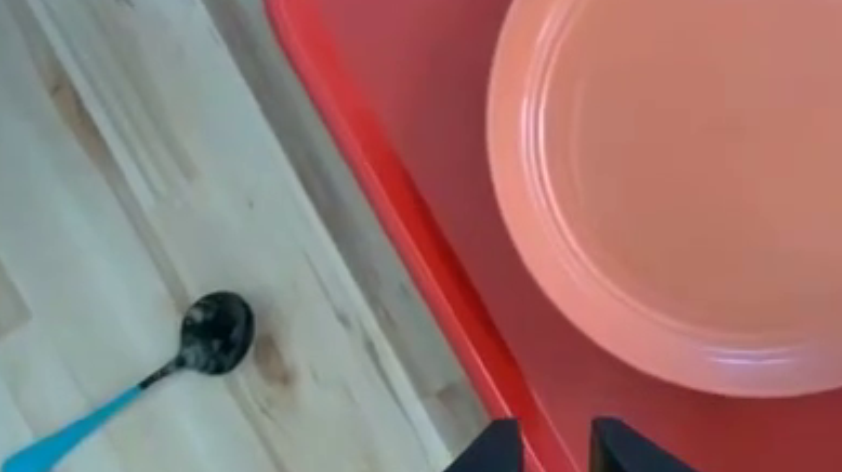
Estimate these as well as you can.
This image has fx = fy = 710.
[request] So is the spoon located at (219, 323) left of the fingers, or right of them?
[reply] Left.
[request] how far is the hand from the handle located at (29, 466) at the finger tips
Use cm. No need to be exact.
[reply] 43 cm.
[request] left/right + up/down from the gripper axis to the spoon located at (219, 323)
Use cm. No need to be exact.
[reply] 16 cm left / 7 cm down.
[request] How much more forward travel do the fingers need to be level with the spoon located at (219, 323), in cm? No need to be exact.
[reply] 25 cm.
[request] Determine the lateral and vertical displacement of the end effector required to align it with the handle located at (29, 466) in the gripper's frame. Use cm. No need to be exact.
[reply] 29 cm left / 17 cm down.
